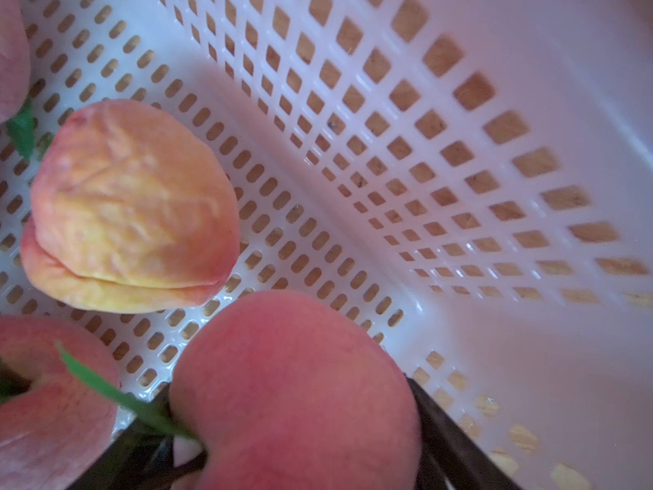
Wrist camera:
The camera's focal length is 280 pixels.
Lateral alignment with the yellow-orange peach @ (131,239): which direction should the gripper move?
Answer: Left.
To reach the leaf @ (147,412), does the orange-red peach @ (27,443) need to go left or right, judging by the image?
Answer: Right.
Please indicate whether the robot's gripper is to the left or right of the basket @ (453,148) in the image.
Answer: Left.
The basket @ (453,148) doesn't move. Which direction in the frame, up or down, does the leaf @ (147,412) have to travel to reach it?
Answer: Up.
